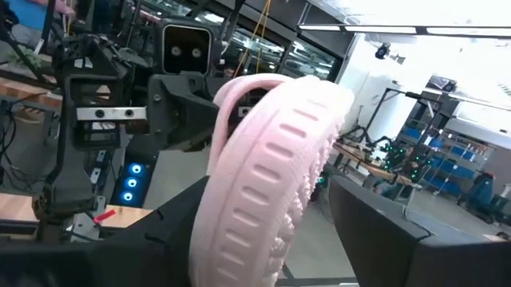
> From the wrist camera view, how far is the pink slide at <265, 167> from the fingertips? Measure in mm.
45 mm.
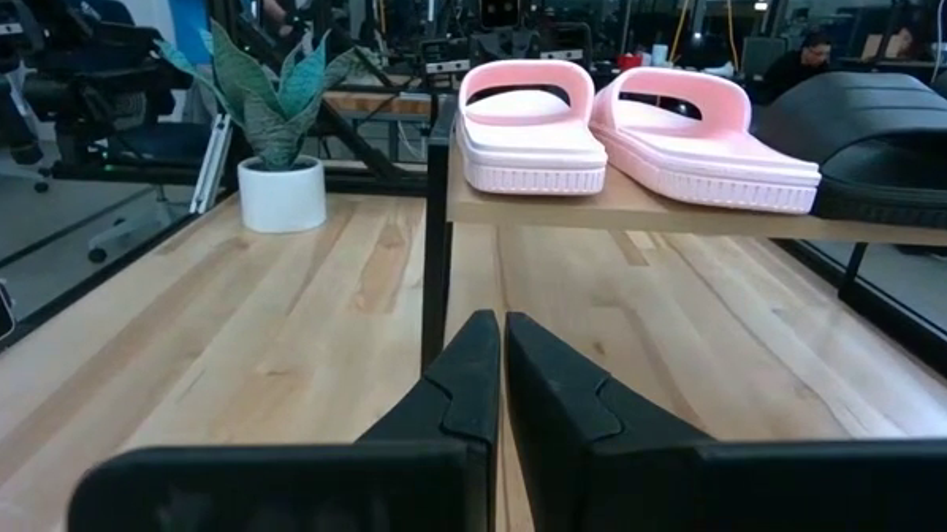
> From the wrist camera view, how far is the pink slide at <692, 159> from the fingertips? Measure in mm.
195 mm.
